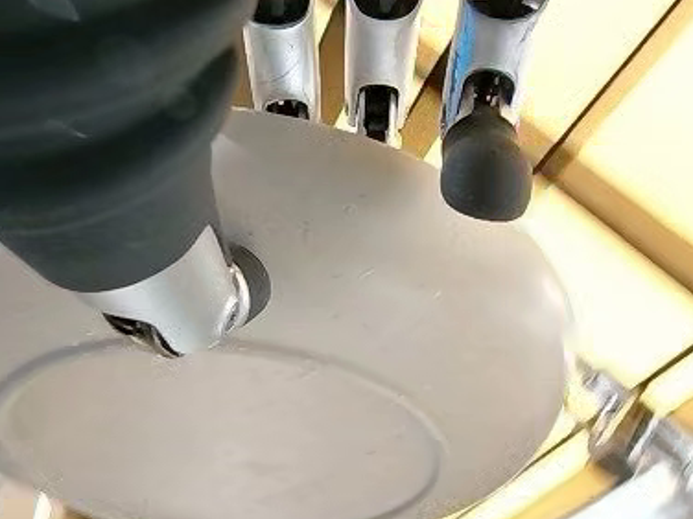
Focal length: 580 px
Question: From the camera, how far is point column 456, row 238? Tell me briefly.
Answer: The z-distance from the camera to point column 456, row 238 is 11.8cm.

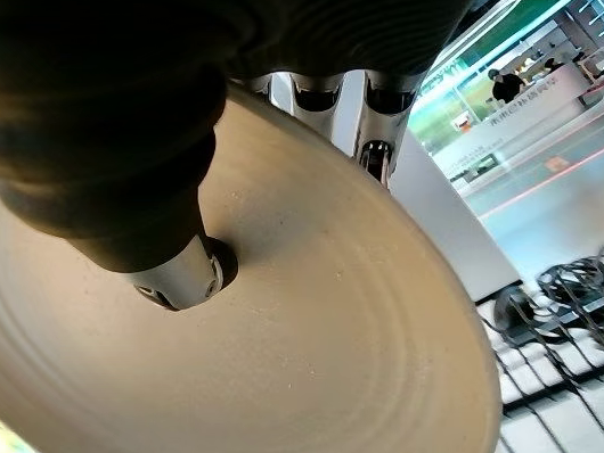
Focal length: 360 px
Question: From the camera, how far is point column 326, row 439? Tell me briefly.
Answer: The z-distance from the camera to point column 326, row 439 is 14.1cm.

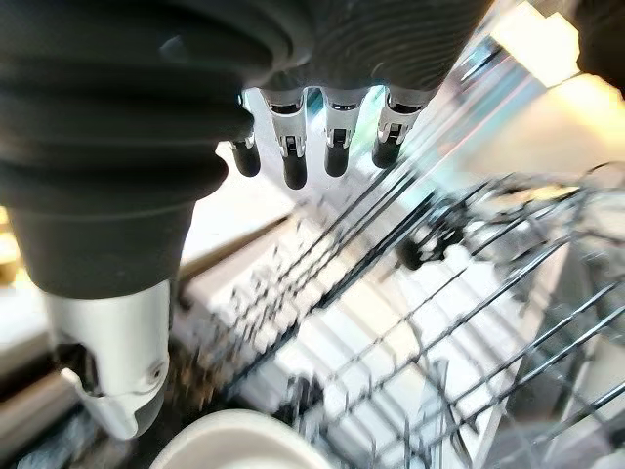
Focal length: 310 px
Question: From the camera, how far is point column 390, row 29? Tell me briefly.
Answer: The z-distance from the camera to point column 390, row 29 is 6.6cm.

